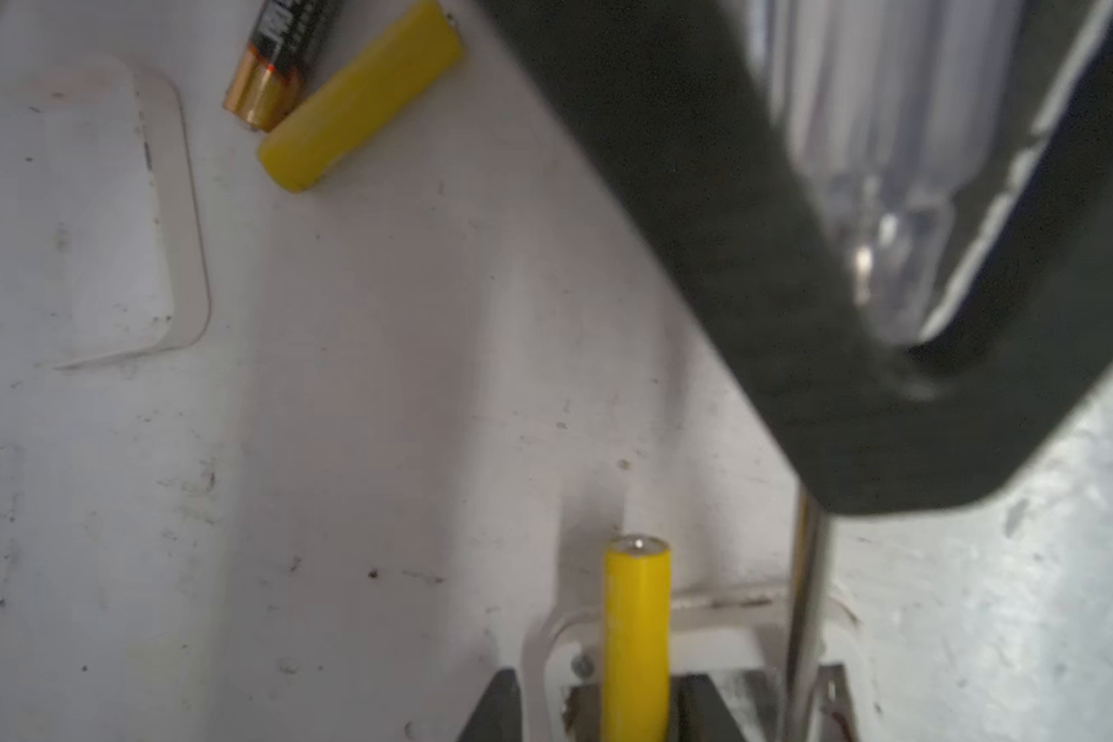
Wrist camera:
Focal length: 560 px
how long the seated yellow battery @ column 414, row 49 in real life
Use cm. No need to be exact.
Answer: about 4 centimetres
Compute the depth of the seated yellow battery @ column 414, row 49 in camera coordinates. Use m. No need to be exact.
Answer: about 0.10 metres
